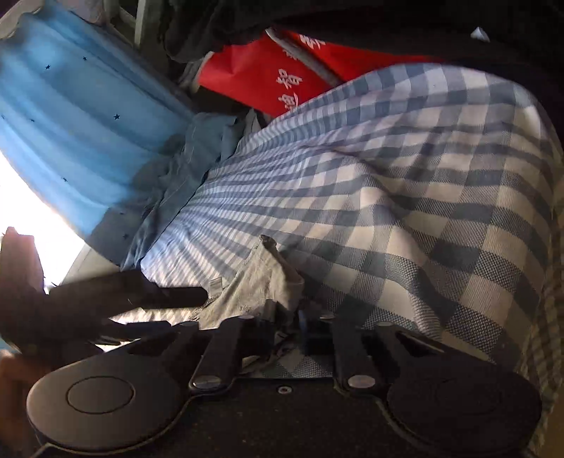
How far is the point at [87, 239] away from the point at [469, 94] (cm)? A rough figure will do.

152 centimetres

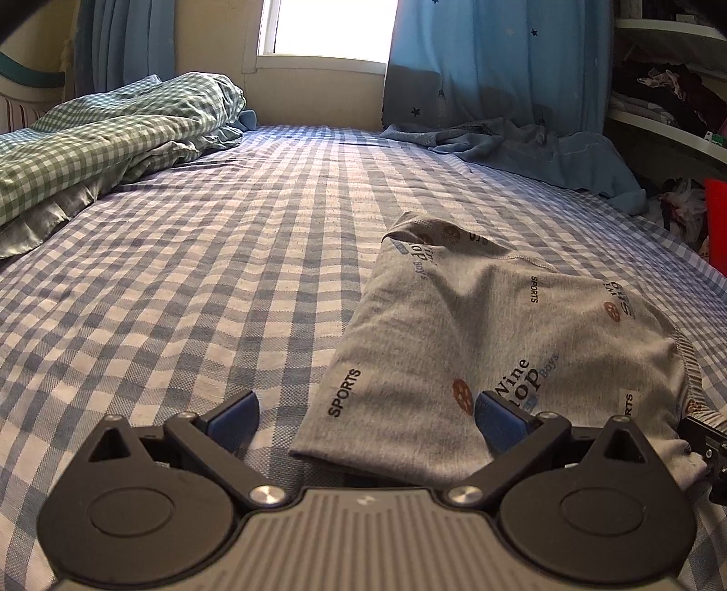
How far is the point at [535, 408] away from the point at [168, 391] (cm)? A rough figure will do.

19 centimetres

